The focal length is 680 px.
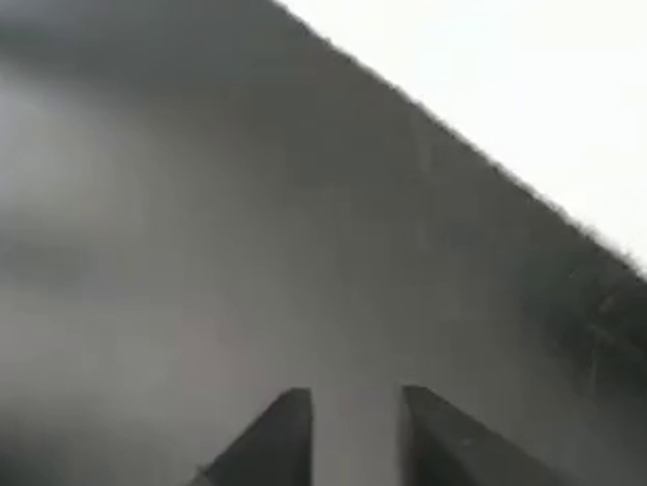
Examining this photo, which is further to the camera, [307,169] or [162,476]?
[162,476]

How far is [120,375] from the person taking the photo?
0.22 metres

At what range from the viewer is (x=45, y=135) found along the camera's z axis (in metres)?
0.23

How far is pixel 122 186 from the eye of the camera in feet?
0.69

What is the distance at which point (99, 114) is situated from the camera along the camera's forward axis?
0.705ft

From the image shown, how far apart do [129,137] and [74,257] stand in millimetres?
51

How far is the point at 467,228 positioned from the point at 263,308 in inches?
2.43

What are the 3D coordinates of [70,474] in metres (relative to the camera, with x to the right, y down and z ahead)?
(-0.094, 0.086, 0.242)

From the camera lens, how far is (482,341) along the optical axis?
14.2cm

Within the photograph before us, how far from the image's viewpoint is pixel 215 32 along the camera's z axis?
0.596ft

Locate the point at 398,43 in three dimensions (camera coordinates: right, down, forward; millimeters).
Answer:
(15, -42, 149)

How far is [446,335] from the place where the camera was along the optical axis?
0.15m

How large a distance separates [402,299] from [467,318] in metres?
0.02

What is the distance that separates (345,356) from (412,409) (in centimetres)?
7.0

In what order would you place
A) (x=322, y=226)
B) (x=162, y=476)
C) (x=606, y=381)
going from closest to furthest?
(x=606, y=381), (x=322, y=226), (x=162, y=476)

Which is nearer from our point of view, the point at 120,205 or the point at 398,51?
the point at 398,51

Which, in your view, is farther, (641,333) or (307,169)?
(307,169)

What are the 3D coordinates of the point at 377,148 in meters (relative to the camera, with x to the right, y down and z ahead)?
(0.012, -0.021, 0.155)

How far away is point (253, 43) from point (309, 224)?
0.157 ft

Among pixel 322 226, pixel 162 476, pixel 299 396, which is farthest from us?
pixel 162 476

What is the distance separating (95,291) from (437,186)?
0.425ft

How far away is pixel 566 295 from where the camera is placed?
0.13 meters

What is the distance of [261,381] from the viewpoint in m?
0.18
